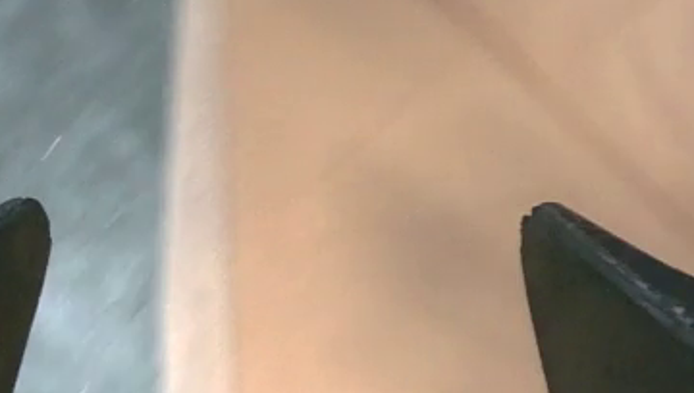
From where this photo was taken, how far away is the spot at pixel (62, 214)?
27.5 centimetres.
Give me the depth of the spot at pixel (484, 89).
26.5 centimetres.
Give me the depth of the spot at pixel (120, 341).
27.0 centimetres.
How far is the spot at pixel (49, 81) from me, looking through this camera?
27.8 centimetres.
